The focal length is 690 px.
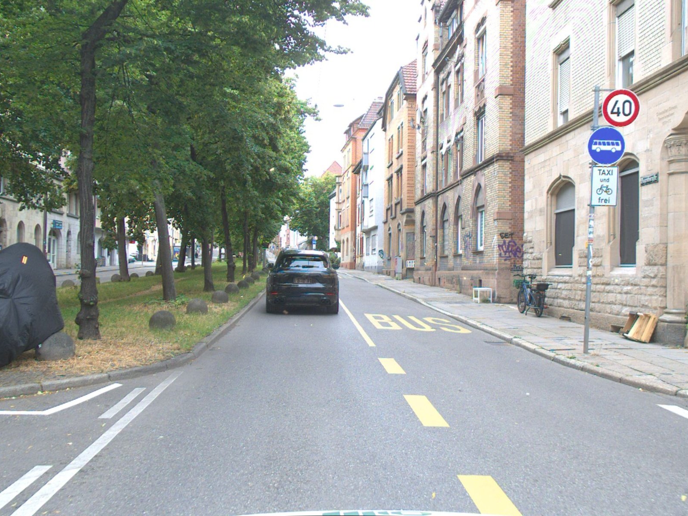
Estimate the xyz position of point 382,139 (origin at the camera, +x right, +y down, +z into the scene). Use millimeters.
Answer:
(3202, -9421, 57854)

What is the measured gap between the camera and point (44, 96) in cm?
1282

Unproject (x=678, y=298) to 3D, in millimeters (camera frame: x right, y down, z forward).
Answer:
(6141, 709, 12779)

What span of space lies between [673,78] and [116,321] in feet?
36.8

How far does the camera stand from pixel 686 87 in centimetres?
1241

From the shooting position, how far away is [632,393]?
8.66 meters

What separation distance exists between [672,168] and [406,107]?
3300 cm

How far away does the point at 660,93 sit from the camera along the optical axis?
13322 millimetres

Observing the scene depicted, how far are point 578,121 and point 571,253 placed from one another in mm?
3268

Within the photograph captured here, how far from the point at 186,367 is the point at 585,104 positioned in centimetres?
1195

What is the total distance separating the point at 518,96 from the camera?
24.5m

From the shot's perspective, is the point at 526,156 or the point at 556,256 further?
the point at 526,156

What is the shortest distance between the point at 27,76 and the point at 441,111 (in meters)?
27.5

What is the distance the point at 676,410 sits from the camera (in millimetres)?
7765

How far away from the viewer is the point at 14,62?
10701 millimetres

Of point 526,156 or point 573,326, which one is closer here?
point 573,326

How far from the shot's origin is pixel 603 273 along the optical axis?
15.7 m

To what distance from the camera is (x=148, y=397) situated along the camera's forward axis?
7.49 m

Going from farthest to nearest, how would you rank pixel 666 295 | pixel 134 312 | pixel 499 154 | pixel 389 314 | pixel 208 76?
pixel 499 154 → pixel 389 314 → pixel 134 312 → pixel 666 295 → pixel 208 76

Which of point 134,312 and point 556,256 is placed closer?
point 134,312

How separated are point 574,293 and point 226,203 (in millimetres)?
19486

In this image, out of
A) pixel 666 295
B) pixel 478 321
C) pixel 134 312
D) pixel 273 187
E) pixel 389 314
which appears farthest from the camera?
pixel 273 187

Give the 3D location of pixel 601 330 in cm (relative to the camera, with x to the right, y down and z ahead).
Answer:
(546, 147, 1472)
